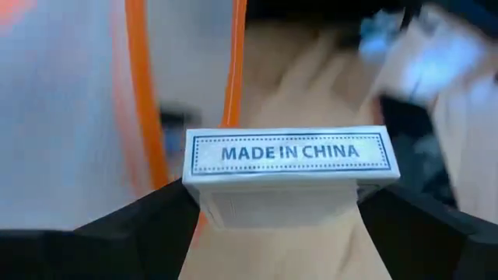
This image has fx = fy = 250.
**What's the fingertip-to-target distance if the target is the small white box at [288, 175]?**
It's 0.036 m.

